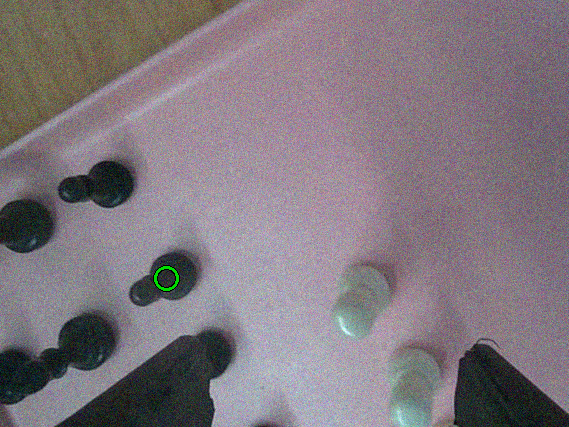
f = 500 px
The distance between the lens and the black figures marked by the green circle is 6.3 inches.
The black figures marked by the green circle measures 0.6 inches across.
